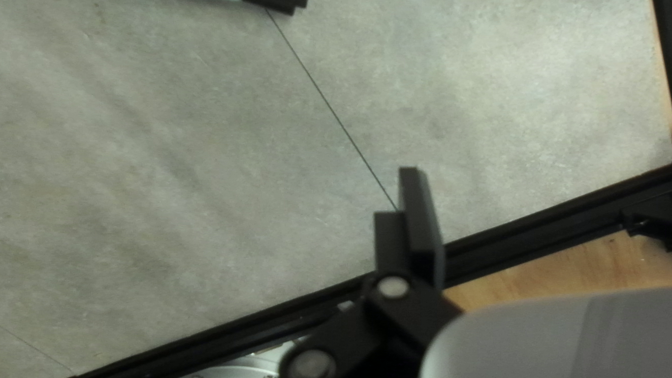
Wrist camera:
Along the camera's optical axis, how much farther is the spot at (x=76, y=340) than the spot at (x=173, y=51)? By about 0.136 m.
